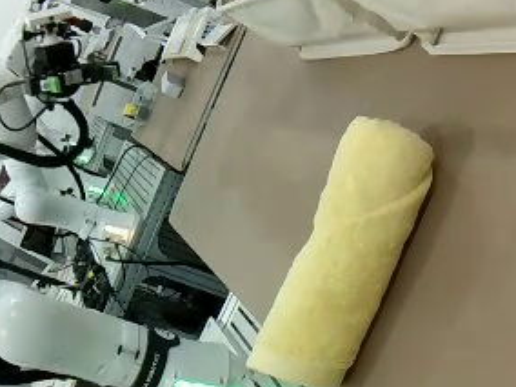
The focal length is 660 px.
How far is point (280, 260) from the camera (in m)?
0.712
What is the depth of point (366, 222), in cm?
47.6
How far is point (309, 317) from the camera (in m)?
0.496
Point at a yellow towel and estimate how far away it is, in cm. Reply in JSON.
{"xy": [351, 253], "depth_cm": 48.2}
